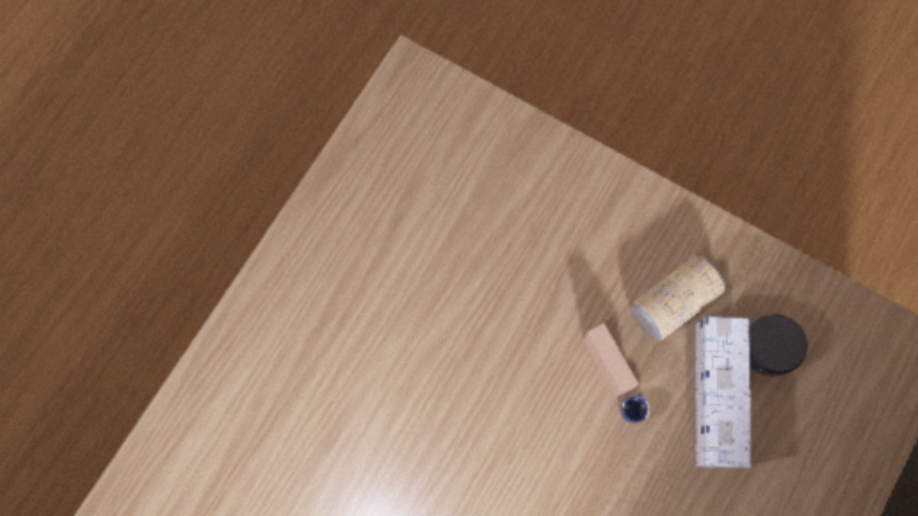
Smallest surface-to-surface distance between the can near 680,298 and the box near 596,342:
51 mm
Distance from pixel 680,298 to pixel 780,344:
156 mm
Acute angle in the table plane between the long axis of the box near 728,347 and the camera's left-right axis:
87 degrees
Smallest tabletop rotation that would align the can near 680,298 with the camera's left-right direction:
36 degrees
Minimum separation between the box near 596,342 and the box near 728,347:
91 mm
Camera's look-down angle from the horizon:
74 degrees
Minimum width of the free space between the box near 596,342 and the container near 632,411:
8 mm
